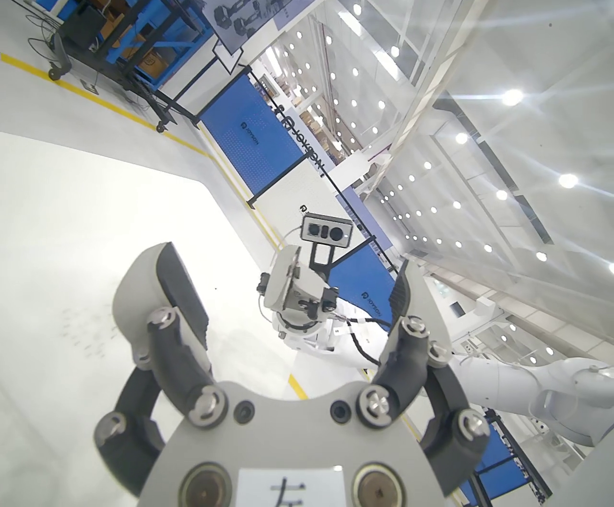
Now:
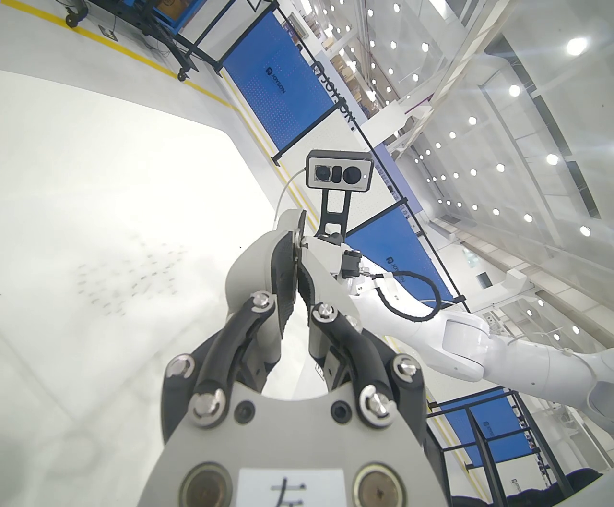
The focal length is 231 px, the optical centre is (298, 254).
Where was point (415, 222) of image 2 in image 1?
[386, 258]
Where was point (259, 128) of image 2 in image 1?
[235, 174]
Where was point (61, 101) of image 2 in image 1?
[52, 161]
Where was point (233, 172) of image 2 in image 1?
[209, 219]
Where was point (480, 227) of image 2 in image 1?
[446, 259]
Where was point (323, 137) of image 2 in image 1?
[295, 183]
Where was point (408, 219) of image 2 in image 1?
[379, 255]
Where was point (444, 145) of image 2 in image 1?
[405, 187]
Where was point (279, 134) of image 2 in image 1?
[254, 180]
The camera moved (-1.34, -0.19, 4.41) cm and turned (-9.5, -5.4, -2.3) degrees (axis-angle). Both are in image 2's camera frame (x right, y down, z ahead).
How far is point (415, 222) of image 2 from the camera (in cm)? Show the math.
Match in image 1: (386, 258)
Lens distortion: small
Corrected for the turn = (386, 258) rotated by (9.5, 5.4, 2.3) degrees = (414, 223)
Parallax in x = 414 − 415 = -1 px, too small to triangulate
Depth by eye ≈ 302.9 cm
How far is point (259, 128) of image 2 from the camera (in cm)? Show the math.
Match in image 1: (235, 174)
Lens distortion: small
Corrected for the turn = (235, 174) rotated by (9.5, 5.4, 2.3) degrees = (258, 128)
Parallax in x = 258 − 259 = -1 px, too small to triangulate
Depth by eye ≈ 324.2 cm
